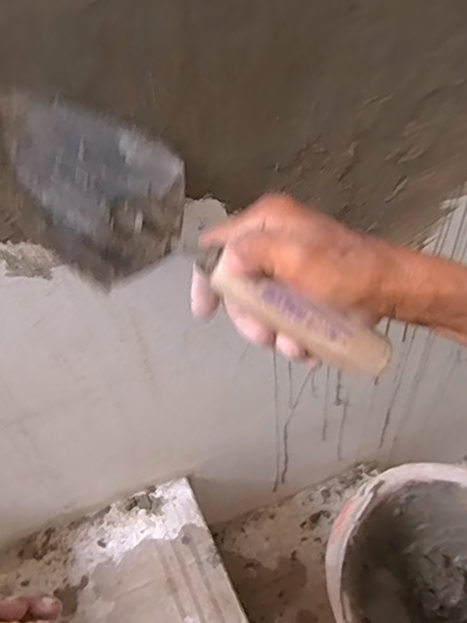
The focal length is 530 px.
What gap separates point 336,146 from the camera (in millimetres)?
394

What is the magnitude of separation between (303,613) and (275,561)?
0.072 m

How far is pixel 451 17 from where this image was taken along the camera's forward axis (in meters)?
0.364

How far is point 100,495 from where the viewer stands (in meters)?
0.547

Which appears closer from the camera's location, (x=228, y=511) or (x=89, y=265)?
(x=89, y=265)

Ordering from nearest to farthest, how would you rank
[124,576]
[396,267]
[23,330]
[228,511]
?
[396,267]
[23,330]
[124,576]
[228,511]

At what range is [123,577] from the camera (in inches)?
19.82

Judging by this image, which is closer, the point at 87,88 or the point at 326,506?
the point at 87,88

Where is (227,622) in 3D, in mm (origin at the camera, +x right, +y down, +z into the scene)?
(-6, 291, 470)

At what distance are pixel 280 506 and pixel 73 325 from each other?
458 millimetres

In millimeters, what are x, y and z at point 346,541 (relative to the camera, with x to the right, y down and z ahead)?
(118, 242, 536)

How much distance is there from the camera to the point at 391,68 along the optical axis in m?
0.371

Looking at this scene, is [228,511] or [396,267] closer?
[396,267]

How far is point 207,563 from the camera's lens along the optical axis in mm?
510

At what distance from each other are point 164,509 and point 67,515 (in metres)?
0.103

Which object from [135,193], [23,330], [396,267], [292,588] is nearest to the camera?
[396,267]

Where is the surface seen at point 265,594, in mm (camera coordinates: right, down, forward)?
(40, 361, 643)

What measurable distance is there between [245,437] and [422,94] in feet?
1.258

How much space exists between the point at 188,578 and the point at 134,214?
0.368 meters

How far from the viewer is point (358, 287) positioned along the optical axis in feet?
0.947

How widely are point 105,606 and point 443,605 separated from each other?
38.4 cm

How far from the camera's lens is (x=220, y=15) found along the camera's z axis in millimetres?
304

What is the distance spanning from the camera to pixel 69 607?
0.482 meters
